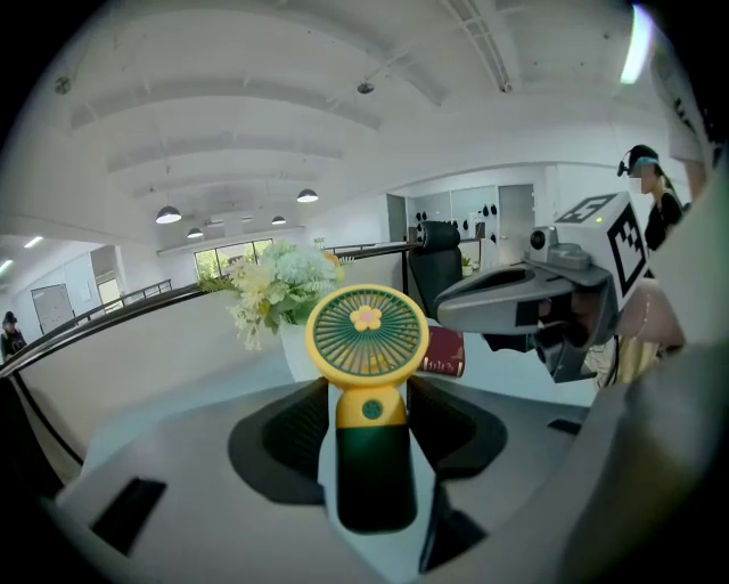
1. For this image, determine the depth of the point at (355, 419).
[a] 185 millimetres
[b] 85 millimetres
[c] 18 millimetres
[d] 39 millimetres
b
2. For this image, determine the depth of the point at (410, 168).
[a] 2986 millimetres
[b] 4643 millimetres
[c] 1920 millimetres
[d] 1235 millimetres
a
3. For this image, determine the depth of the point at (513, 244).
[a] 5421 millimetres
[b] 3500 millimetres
b
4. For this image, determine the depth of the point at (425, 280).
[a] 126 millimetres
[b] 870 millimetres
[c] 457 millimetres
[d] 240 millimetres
b
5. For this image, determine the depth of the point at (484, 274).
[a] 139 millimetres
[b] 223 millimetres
a
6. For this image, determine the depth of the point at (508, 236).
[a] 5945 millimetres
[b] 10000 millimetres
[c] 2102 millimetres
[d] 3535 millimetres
d
